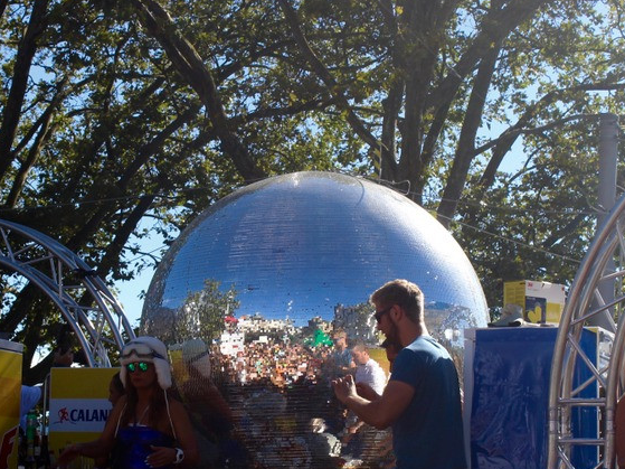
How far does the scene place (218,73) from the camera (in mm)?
20355

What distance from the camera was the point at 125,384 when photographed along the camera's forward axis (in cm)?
761

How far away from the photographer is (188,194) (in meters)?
21.5

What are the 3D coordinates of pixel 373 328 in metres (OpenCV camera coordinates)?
(0.37, 0.57, 7.39)

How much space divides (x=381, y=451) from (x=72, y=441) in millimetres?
4271

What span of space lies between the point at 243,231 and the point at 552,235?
16488mm

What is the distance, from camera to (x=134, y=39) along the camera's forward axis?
1992cm

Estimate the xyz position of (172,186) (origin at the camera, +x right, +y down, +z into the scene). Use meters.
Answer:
(-2.49, -0.86, 21.57)

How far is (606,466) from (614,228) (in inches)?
61.7

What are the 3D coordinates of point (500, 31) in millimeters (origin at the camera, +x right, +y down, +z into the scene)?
(2839, -3072, 18834)

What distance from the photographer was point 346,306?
7.36 meters

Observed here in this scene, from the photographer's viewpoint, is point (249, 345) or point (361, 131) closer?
point (249, 345)

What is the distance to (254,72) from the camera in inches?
835

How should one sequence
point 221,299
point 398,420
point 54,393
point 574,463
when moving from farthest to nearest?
point 54,393
point 574,463
point 221,299
point 398,420

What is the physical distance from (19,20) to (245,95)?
427cm

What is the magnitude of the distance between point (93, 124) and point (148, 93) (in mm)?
1643

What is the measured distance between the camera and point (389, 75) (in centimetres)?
1814

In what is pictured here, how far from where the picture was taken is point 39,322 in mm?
22993

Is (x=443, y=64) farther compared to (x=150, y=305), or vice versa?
(x=443, y=64)

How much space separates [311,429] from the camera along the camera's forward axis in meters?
7.26

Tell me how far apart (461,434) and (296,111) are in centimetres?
1357

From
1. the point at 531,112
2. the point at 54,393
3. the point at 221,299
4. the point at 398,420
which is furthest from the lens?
the point at 531,112

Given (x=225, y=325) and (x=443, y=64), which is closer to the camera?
(x=225, y=325)
